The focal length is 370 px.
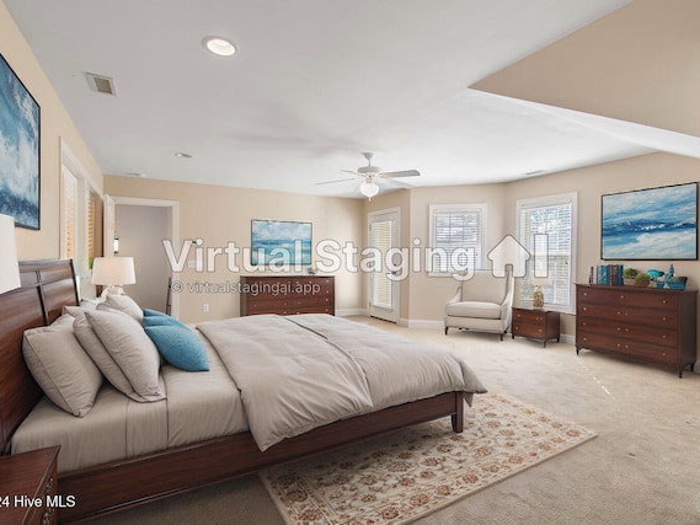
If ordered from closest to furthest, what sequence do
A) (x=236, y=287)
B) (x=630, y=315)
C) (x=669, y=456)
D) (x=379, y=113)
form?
(x=669, y=456) → (x=379, y=113) → (x=630, y=315) → (x=236, y=287)

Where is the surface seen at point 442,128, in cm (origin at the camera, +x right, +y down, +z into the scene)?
(92, -134, 370)

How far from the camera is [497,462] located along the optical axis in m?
2.24

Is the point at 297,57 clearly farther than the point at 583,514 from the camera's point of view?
Yes

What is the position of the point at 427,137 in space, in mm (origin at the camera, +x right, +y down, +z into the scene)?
(828, -1336, 3953)

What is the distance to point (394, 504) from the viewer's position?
187 cm

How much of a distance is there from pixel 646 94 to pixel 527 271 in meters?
3.75

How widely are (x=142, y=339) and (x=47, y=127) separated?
191 cm

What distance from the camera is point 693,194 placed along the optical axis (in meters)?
4.06

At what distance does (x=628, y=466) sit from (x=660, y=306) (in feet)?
8.37

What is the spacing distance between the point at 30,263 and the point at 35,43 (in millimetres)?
1342

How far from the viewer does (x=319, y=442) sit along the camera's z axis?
2.08 meters

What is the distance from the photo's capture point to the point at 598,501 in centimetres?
190

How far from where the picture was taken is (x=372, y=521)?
5.73 ft

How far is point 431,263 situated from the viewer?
6.64 meters

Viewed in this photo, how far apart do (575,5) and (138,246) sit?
7.88 m

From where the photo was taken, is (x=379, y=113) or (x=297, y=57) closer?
(x=297, y=57)

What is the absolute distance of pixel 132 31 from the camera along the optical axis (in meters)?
2.15

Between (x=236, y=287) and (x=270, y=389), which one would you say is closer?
(x=270, y=389)

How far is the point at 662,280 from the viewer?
4164 millimetres

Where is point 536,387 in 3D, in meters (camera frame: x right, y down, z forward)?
(1.79, 1.20, 3.53)

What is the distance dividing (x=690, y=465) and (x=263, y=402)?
101 inches

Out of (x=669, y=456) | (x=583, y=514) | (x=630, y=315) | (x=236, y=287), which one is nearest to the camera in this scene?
(x=583, y=514)
